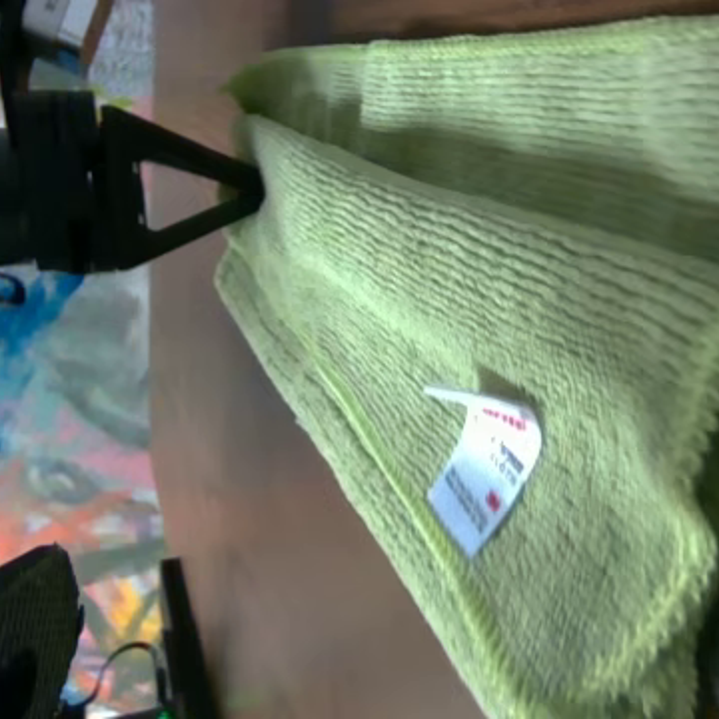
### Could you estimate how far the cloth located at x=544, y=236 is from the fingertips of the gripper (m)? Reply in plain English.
Looks like 0.063 metres.

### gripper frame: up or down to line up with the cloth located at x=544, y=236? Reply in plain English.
Move up.

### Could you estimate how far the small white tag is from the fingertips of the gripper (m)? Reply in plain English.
Looks like 0.044 metres.

